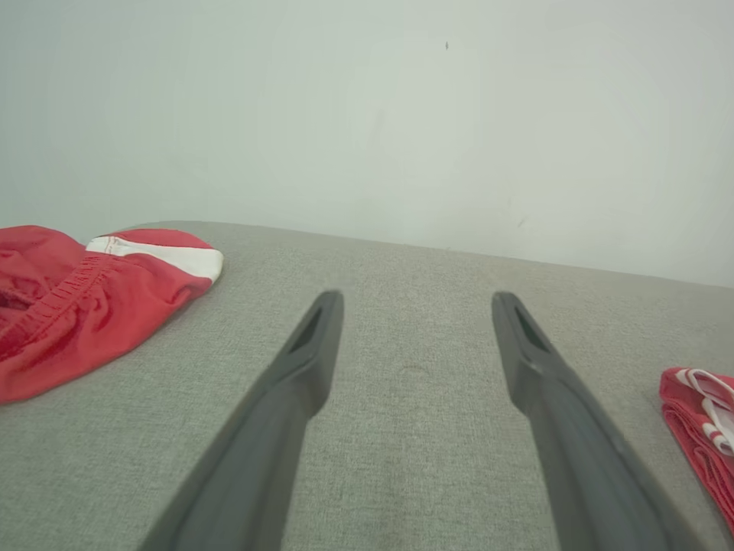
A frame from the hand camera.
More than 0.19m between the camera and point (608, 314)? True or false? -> true
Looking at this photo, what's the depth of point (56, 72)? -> 58.9cm
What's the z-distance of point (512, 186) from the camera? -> 61.2cm
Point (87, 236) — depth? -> 70.4cm
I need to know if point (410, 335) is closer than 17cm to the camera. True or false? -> false
